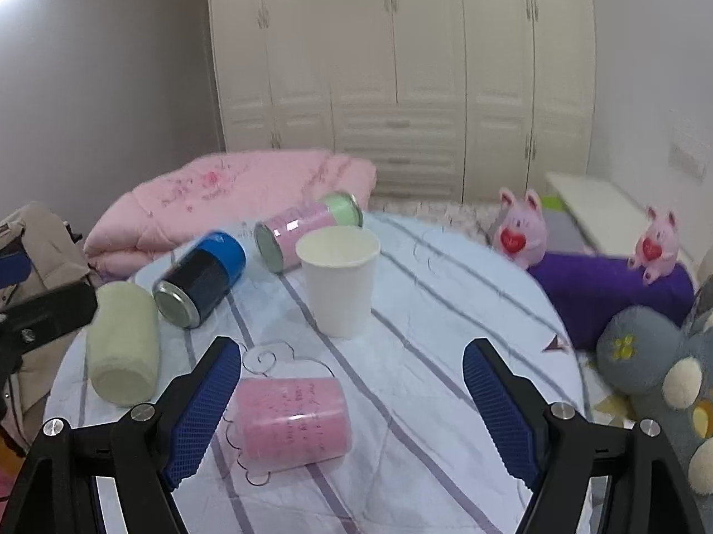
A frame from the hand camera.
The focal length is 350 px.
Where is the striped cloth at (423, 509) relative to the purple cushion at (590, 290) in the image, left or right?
Left

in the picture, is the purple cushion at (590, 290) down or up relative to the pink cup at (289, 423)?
Up

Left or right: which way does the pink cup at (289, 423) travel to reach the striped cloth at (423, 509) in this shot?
Right

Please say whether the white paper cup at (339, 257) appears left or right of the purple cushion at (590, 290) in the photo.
Left

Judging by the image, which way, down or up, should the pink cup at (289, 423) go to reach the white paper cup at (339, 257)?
Up

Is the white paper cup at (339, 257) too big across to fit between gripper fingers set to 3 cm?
Yes

